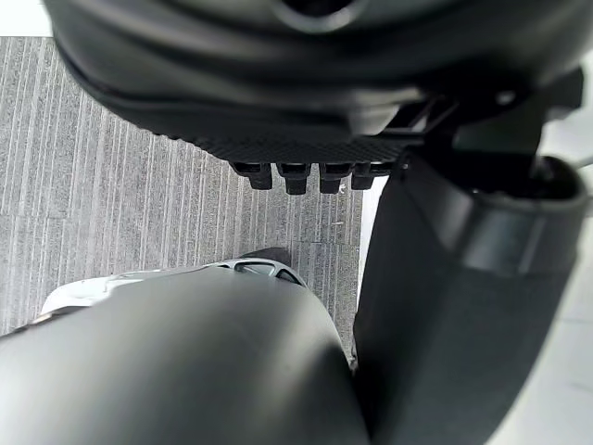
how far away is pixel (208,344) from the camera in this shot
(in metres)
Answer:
Roughly 0.068 m
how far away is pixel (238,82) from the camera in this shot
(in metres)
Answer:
Roughly 0.049 m
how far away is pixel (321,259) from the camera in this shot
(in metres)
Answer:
Roughly 0.603 m
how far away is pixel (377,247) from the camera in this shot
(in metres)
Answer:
Roughly 0.065 m
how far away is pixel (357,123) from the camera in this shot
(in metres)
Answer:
Roughly 0.055 m
